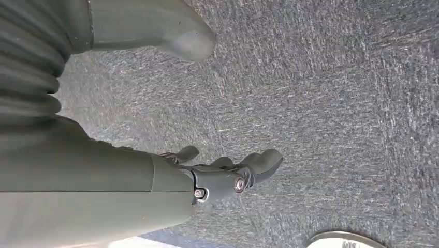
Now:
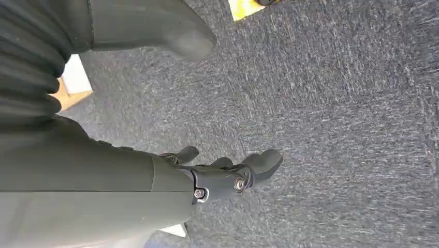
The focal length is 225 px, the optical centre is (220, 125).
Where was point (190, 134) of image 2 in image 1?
[162, 115]
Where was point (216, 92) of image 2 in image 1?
[186, 71]
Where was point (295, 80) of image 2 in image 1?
[262, 56]
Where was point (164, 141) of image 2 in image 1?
[136, 124]
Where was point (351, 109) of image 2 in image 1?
[314, 84]
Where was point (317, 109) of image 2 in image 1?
[283, 85]
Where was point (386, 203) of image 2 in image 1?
[345, 172]
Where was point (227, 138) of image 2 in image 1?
[198, 117]
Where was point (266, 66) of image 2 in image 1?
[234, 43]
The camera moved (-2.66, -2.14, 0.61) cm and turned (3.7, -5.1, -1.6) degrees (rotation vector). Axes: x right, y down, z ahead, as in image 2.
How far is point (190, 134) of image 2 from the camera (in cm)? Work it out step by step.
In image 1: (162, 115)
Lens distortion: small
With the camera's turn undone = (162, 115) rotated by (-3.7, 5.1, 1.6) degrees = (183, 128)
Disparity in x = 183 - 190 = -7 px, too small to triangulate
Depth by eye ≈ 81.8 cm
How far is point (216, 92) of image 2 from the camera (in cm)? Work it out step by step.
In image 1: (186, 71)
Lens distortion: small
With the camera's turn undone = (186, 71) rotated by (-3.7, 5.1, 1.6) degrees = (208, 86)
Disparity in x = 208 - 216 = -8 px, too small to triangulate
Depth by eye ≈ 70.9 cm
